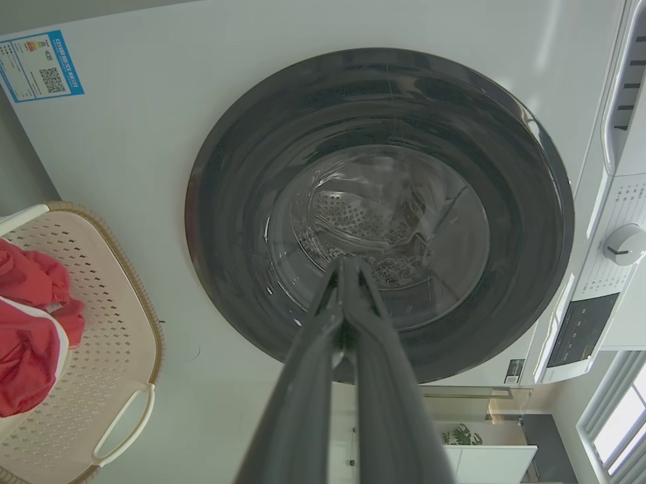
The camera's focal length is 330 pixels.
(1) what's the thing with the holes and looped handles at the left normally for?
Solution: Holding or carrying laundry
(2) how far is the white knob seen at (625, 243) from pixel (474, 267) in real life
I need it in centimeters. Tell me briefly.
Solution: About 19.8 cm.
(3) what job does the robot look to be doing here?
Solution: Probably doing laundry
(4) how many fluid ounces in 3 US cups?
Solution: 24 fluid ounces
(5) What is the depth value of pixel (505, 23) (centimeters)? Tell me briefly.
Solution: Its depth is about 31.8 cm.
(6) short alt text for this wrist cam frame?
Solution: Gripper facing a washing machine door
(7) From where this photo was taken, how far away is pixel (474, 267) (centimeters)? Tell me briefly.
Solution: I'd estimate 44.1 cm.
